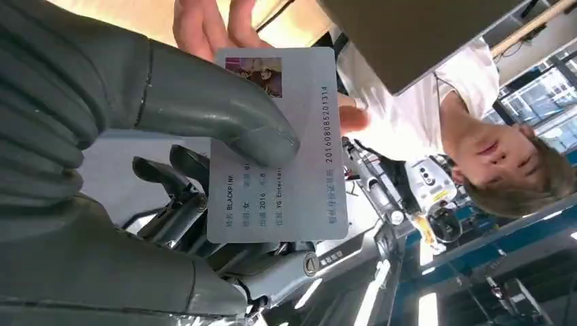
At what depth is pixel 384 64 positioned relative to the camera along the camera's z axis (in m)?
0.290

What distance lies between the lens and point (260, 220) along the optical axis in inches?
4.78

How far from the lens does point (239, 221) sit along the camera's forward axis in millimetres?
121

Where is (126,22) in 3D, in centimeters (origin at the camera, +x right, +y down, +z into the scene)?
(-19.1, -16.8, 34.1)

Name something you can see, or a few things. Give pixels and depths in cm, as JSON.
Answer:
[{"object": "card", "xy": [300, 191], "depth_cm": 12.5}]

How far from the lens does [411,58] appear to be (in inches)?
10.58

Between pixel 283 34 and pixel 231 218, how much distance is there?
0.508 m

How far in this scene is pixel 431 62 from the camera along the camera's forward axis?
25.4 cm

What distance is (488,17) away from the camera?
234 mm

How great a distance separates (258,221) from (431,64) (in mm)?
220

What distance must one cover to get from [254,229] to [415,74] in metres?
0.220

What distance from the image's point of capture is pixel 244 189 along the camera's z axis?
124 millimetres

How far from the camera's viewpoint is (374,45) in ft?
0.987

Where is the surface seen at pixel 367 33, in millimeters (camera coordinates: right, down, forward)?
(82, -139, 309)
